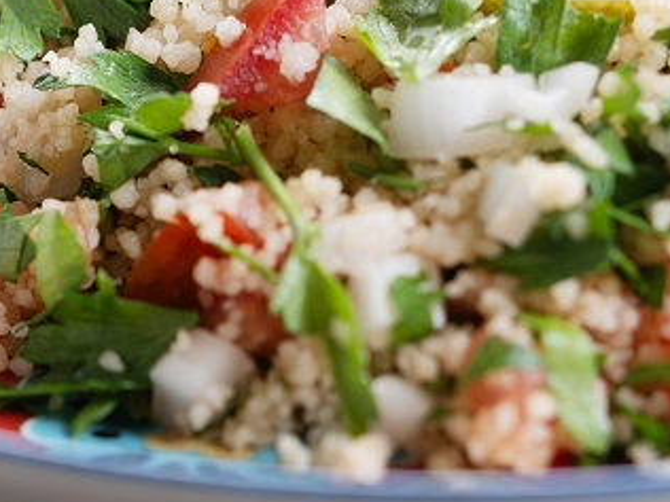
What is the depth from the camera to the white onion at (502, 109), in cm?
47.6
